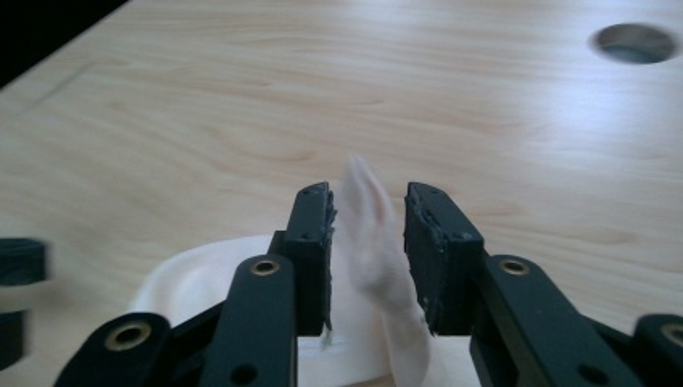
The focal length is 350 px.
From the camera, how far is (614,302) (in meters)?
0.149

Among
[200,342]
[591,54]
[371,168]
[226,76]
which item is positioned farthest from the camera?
[226,76]

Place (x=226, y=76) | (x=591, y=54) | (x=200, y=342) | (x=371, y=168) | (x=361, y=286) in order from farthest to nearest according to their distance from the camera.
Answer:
1. (x=226, y=76)
2. (x=591, y=54)
3. (x=371, y=168)
4. (x=361, y=286)
5. (x=200, y=342)

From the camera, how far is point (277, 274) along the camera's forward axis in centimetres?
7.0

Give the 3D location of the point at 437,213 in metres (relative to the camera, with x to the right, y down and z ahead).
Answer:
(0.024, 0.005, 0.086)

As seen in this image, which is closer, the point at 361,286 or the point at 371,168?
the point at 361,286

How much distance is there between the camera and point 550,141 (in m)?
0.205

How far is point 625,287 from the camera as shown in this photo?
0.151 m

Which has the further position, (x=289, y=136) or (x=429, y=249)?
(x=289, y=136)

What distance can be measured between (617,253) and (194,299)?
0.686ft

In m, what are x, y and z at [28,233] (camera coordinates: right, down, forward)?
(-0.214, 0.027, 0.238)

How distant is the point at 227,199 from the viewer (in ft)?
0.733

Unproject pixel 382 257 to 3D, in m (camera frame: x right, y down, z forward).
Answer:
(0.021, 0.032, 0.174)

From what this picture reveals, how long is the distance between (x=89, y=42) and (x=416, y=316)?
18.66 inches

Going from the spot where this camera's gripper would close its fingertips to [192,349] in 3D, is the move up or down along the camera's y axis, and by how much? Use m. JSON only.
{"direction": "down", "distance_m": 0.022}

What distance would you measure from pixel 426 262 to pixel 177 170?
214 mm

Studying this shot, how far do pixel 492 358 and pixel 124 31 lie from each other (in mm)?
495

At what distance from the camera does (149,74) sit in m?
0.336

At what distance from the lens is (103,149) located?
0.916ft

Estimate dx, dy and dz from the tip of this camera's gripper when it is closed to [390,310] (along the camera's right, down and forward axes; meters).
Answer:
(0.014, 0.047, 0.047)

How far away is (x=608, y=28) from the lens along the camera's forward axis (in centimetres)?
25.8

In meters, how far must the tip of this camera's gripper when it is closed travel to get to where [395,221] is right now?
0.081

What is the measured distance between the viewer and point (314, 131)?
0.247 metres

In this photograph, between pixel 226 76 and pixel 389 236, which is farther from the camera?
pixel 226 76

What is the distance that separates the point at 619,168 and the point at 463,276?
168 millimetres

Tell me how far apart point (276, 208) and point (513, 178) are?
0.450 feet

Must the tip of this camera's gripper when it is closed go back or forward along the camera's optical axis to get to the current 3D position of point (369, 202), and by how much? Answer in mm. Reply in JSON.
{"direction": "forward", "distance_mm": 86}
